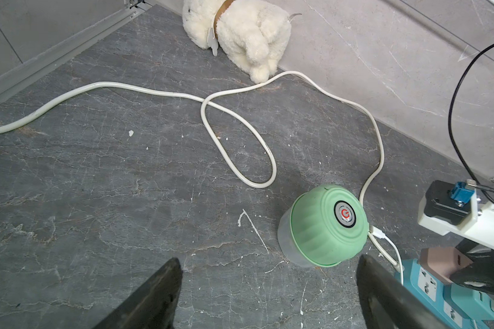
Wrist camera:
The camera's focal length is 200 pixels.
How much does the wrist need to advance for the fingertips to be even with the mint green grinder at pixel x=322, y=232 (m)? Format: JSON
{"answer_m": 0.098}

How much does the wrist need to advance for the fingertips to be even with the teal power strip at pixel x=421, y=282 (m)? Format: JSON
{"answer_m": 0.140}

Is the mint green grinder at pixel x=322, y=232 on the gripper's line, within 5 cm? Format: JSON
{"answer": false}

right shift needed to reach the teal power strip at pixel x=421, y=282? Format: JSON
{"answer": true}

